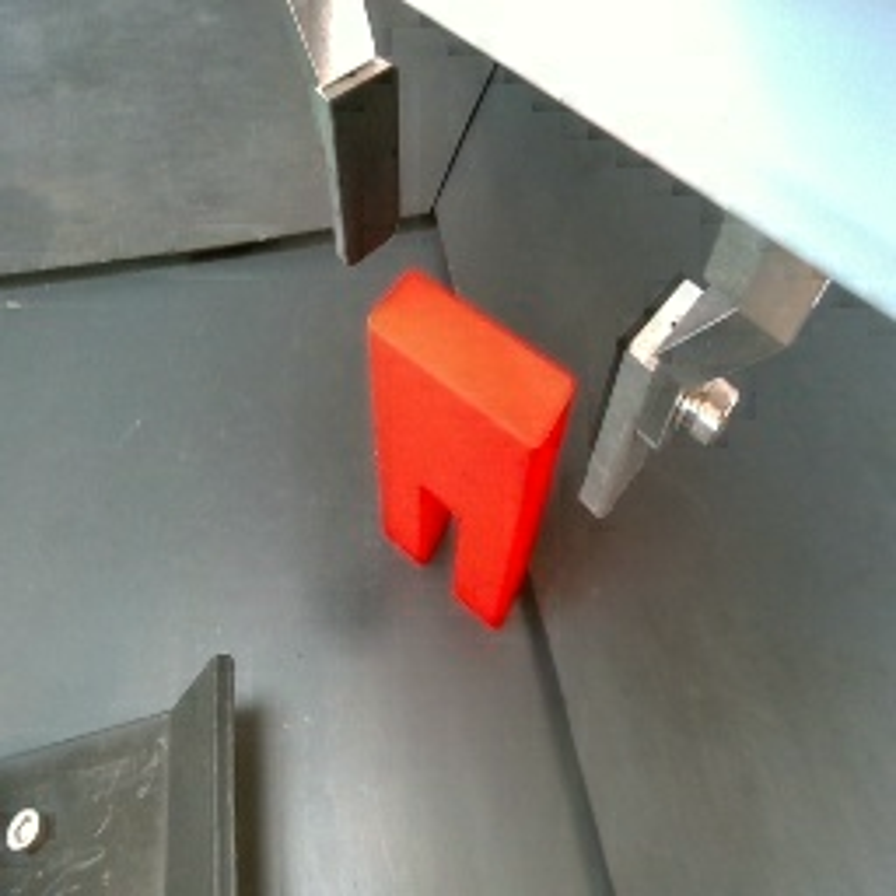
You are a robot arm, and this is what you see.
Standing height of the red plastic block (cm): 10.0
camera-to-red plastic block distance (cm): 16.3
